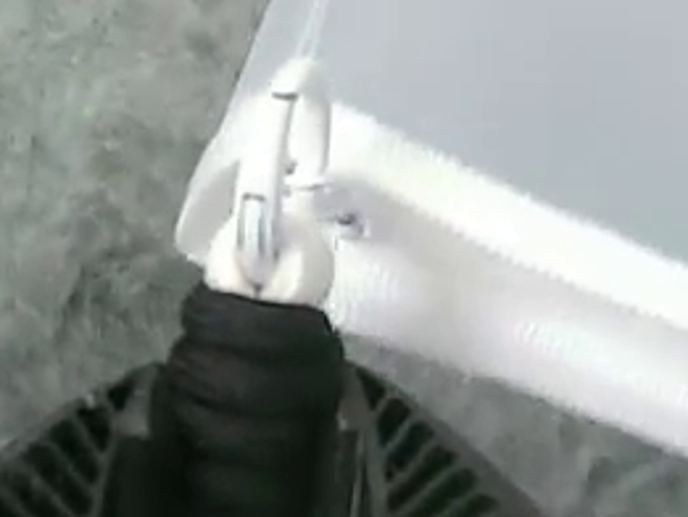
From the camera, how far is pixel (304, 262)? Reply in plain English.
Its depth is about 13.7 cm.

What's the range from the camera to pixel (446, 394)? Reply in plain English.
It's about 26.9 cm away.

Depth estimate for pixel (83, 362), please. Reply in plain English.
Roughly 26.5 cm.

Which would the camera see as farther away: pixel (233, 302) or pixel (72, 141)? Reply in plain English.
Pixel (72, 141) is further away.

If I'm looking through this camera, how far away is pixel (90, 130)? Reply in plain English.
The depth is 28.2 cm.

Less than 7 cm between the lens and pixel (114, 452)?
no

